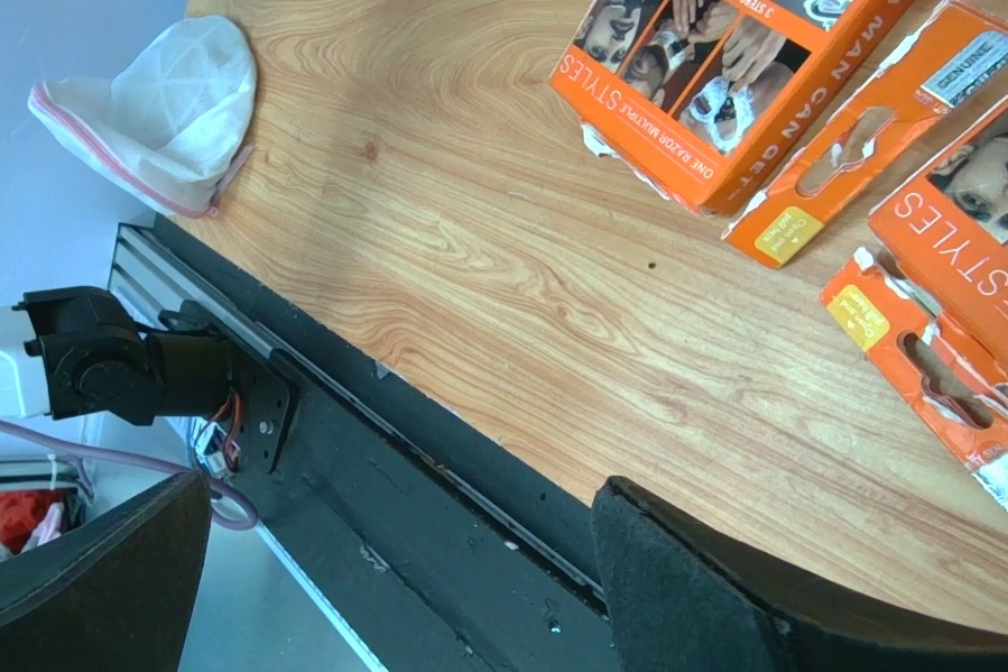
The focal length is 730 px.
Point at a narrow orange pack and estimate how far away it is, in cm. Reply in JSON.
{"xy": [963, 43], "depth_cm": 19.1}
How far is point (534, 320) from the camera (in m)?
0.35
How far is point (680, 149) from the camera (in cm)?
26.9
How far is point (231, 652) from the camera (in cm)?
57.3
